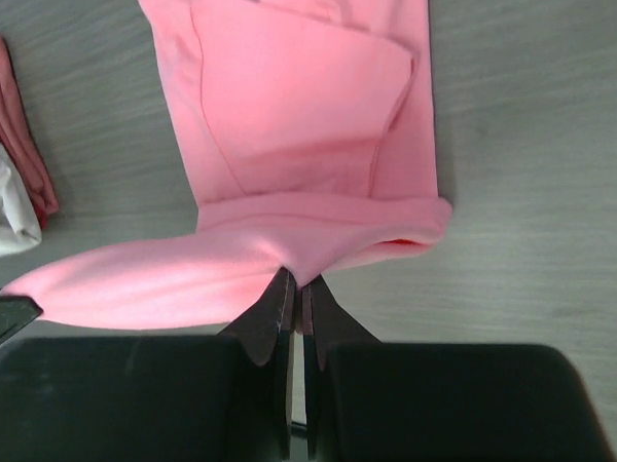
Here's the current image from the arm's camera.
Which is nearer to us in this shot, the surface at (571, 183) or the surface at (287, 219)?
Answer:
Pretty sure it's the surface at (571, 183).
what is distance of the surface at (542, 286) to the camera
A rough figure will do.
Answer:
Close to 26 centimetres.
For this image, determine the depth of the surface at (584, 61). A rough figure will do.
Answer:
Close to 21 centimetres.
